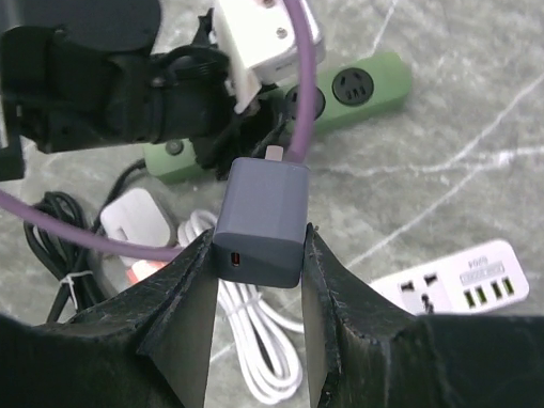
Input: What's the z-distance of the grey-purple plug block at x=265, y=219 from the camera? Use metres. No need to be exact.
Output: 0.13 m
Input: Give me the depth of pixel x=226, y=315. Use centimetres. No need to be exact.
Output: 8 cm
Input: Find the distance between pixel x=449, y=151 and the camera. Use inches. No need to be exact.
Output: 15 in
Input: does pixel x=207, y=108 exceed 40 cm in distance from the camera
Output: Nope
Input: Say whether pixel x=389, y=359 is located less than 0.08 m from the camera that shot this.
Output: Yep
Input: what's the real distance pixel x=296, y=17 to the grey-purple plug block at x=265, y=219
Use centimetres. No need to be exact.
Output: 12 cm
